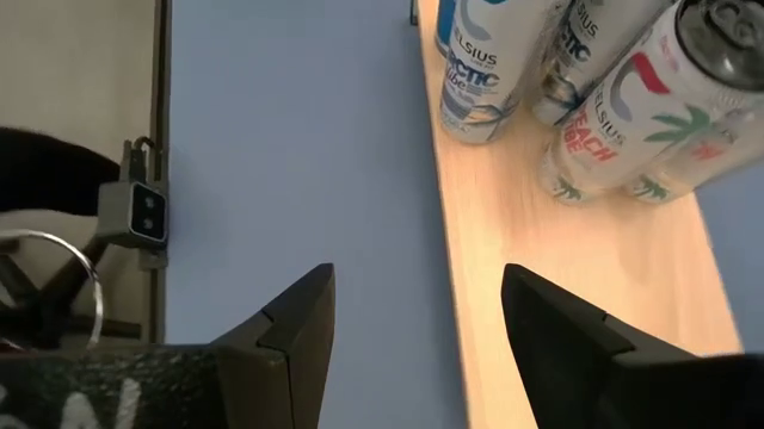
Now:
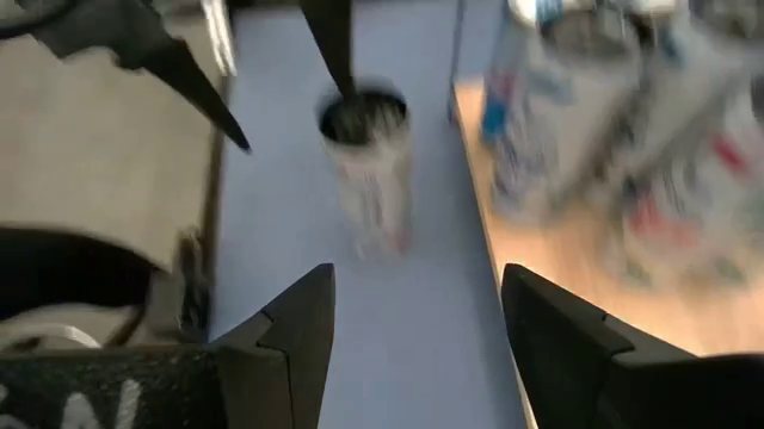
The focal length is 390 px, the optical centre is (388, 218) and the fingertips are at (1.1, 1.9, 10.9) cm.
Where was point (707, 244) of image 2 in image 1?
[627, 165]
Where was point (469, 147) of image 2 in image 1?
[425, 45]
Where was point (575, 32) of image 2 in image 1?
out of view
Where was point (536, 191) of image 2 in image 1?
[480, 106]
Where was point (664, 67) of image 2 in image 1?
out of view
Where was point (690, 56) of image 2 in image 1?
out of view
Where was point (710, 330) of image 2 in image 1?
[628, 237]
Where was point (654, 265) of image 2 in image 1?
[585, 184]
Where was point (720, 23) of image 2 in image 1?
out of view
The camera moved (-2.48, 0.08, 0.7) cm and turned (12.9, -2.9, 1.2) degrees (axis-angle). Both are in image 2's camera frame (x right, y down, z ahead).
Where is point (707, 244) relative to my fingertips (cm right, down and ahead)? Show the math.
Match in image 1: (627, 165)
Lens distortion: small
With the camera's turn undone = (627, 165) rotated by (-12.9, 2.9, -1.2) degrees = (653, 248)
Shift in x = 653 - 707 = -54 px
Pixels from centre = 653 - 388 = 265 px
Depth = (focal length * move right - pixels from centre * move ahead) / shift = (390 * (-2.48) - 265 * 0.7) / (-54) = (-967.2 - 185.5) / (-54) = -1152.7 / (-54) = 21.3 cm
Right of the camera ~ 17.7 cm
Down from the camera ~ 1.5 cm
Offset = (right, down, depth) - fingertips = (17.7, 1.5, 21.3) - (1.1, 1.9, 10.9) = (16.6, -0.4, 10.4) cm
Would the fingertips close on that exact spot? no
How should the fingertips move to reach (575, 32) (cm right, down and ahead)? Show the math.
Match in image 1: out of view, so can't triangulate
Depth ~ 18.3 cm
Right of the camera = (x - centre x) * depth / focal length = (575 - 388) * 18.3 / 390 = 8.8 cm
Down from the camera = (y - centre y) * depth / focal length = (32 - 218) * 18.3 / 390 = -8.7 cm
Offset = (right, down, depth) - fingertips = (8.8, -8.7, 18.3) - (1.1, 1.9, 10.9) = (7.7, -10.6, 7.4) cm
Would the fingertips close on that exact spot? no
